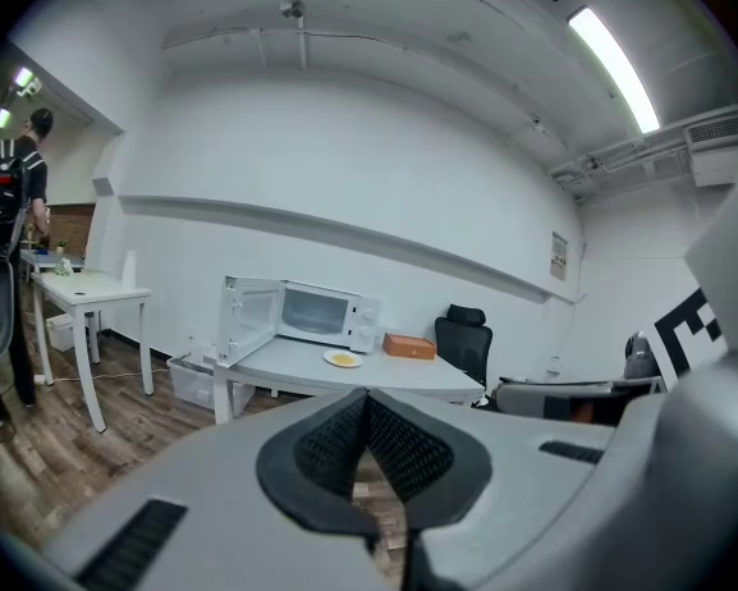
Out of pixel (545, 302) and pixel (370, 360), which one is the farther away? pixel (545, 302)
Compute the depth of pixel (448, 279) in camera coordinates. 1.729 metres
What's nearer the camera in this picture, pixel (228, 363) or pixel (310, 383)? pixel (228, 363)
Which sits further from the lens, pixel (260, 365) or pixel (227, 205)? pixel (227, 205)
